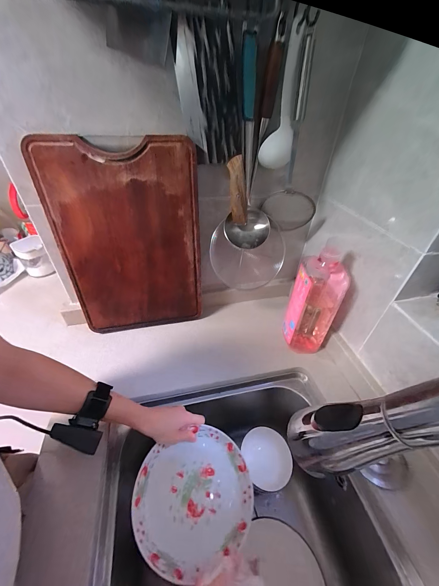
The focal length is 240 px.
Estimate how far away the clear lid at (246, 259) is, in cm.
60.0
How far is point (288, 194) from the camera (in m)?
0.431
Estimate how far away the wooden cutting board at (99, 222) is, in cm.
48.6
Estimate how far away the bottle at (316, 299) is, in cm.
51.7
